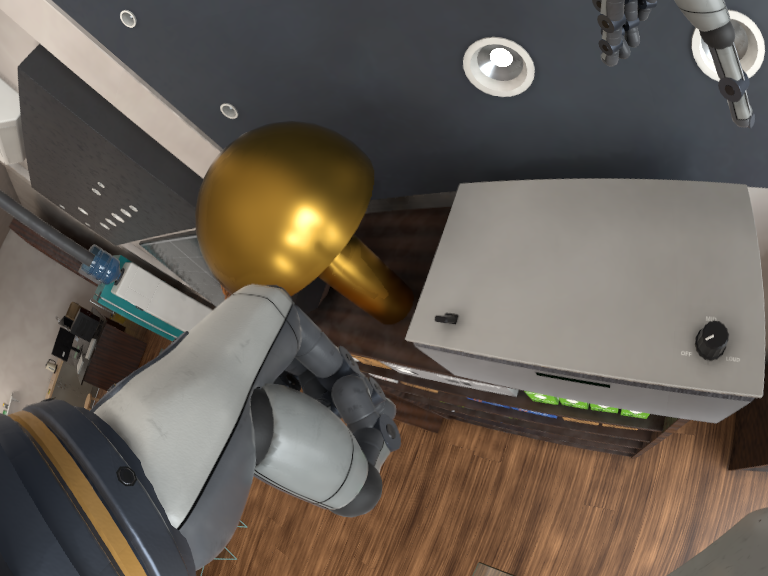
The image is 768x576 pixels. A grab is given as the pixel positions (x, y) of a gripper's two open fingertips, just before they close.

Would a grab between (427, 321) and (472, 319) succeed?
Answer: Yes

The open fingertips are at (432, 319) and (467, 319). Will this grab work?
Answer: Yes

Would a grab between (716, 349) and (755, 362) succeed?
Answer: No

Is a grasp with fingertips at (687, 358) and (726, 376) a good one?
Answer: No

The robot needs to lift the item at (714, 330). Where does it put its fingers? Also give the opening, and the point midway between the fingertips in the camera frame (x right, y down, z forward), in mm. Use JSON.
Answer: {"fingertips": [[691, 328], [729, 358]], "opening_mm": 54, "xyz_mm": [322, 54, 263]}

